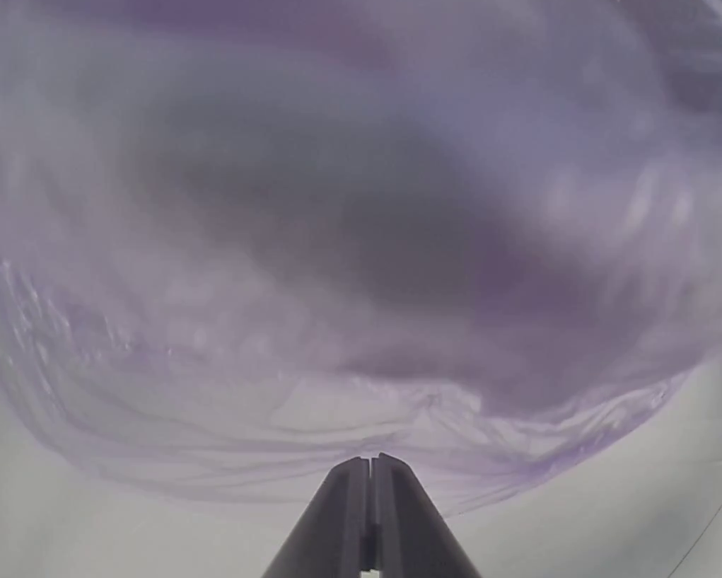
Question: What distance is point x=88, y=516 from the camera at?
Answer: 18.2 centimetres

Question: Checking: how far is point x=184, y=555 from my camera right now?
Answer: 18.6 centimetres

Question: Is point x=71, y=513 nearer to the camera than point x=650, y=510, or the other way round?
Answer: Point x=71, y=513

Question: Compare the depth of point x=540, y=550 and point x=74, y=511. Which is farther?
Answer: Point x=540, y=550

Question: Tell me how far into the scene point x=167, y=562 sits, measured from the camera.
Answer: 18.2 centimetres

